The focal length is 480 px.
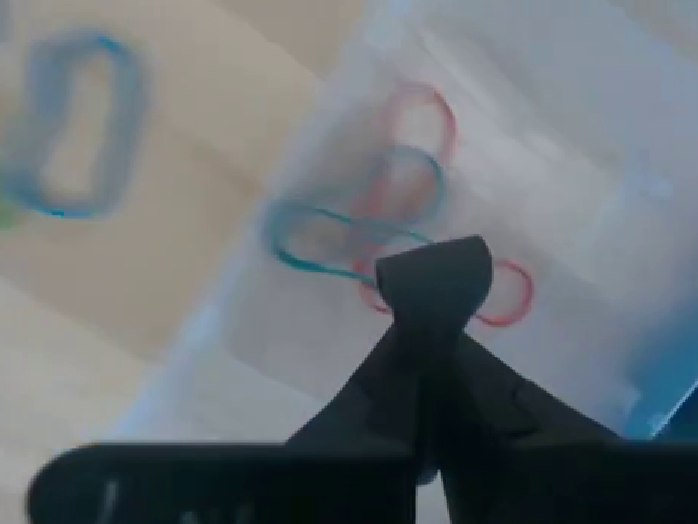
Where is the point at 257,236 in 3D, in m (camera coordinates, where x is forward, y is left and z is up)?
(0.197, 0.037, 0.010)

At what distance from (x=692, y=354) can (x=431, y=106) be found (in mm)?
178

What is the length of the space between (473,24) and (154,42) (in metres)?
0.12

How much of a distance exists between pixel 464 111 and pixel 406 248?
60 millimetres

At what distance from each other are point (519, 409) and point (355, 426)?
2.2 centimetres

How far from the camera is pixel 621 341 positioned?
0.22 metres

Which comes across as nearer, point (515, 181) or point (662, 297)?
point (515, 181)

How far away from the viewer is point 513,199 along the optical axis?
0.657ft

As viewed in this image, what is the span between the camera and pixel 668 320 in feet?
0.73

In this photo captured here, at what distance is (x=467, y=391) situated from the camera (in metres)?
0.07

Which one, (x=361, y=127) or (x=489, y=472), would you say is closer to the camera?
(x=489, y=472)

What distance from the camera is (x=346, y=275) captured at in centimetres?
20.5

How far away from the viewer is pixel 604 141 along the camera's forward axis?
19.6 cm

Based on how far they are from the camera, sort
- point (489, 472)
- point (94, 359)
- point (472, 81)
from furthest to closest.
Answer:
point (94, 359), point (472, 81), point (489, 472)

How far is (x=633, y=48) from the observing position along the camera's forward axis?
0.610 feet

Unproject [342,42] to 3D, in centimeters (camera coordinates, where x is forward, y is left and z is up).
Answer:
(17.8, 0.2, 8.2)

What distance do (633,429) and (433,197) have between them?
0.16 meters

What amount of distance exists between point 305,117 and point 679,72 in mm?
153

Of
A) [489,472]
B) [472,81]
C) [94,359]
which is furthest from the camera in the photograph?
[94,359]

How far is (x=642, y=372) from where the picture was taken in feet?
0.75

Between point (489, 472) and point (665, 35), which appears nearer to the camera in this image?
point (489, 472)

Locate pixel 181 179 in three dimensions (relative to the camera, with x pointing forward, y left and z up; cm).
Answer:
(18.9, 6.5, 3.2)

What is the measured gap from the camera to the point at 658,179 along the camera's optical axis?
20.2 centimetres
